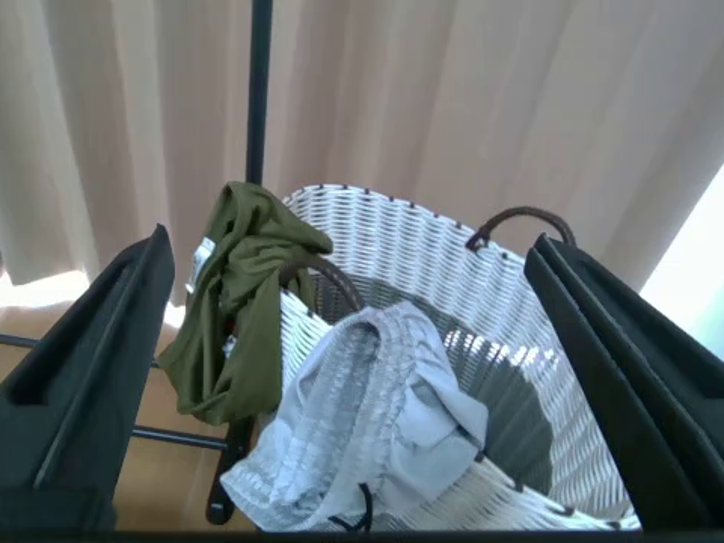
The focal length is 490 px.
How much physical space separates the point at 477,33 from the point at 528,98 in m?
0.158

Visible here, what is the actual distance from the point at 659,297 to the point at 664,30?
470 millimetres

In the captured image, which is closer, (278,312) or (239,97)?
(278,312)

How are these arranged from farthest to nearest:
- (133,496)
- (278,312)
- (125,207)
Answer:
(125,207) > (133,496) > (278,312)

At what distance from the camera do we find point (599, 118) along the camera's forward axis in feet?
2.916

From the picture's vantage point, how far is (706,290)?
882mm

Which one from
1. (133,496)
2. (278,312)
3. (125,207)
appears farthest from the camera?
(125,207)

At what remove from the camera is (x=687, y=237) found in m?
0.929

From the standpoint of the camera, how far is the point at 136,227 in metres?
0.985

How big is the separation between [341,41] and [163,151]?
0.379 meters

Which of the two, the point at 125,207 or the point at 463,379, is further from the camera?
the point at 125,207

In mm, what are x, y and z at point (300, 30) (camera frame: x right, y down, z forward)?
(-101, -392, 790)

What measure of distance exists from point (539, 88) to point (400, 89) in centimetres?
25.0

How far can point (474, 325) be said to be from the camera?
667mm

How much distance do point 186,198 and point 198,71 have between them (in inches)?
10.03

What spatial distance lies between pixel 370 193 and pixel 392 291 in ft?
0.497

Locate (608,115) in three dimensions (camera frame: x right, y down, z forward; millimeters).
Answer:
(424, -271, 886)

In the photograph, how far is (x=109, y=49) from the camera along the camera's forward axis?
0.762m

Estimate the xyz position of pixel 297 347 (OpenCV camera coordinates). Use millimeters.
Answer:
(-62, 73, 465)

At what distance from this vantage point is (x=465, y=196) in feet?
3.420

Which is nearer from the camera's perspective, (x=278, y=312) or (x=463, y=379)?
(x=278, y=312)

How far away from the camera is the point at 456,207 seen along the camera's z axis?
1.048m

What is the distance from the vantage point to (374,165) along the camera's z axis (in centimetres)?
97.7
